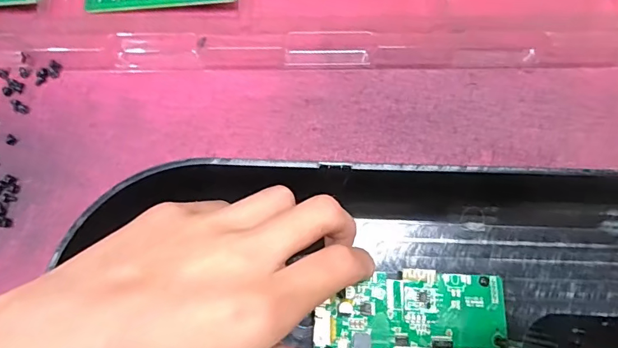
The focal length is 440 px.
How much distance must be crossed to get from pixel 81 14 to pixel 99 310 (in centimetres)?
19.8

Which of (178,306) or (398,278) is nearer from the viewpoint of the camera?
(178,306)

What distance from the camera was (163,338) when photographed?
0.14 m

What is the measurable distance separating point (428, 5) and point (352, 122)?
0.303 feet

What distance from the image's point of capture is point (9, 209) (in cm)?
22.9

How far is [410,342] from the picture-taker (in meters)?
0.22

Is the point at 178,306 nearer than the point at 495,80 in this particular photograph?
Yes

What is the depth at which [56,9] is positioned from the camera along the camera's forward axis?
0.26 metres

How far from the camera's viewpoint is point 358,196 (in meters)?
0.24

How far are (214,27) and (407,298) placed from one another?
0.19 metres

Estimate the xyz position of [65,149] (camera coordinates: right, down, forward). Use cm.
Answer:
(-13.8, -1.4, 24.0)

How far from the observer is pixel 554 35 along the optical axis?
11.02 inches

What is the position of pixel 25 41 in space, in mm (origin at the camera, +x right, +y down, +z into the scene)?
(-169, -79, 251)

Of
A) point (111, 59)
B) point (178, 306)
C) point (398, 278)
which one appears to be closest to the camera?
point (178, 306)

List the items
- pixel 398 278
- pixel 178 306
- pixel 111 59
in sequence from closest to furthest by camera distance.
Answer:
pixel 178 306, pixel 398 278, pixel 111 59

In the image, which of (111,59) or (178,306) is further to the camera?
(111,59)

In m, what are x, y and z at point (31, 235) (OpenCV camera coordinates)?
(-0.151, 0.034, 0.229)

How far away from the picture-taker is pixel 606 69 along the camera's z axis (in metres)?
0.28

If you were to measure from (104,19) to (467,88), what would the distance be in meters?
0.22

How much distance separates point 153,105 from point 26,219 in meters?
0.09

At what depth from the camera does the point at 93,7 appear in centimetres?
26.4

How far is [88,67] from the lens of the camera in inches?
9.97

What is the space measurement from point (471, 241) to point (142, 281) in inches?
6.73
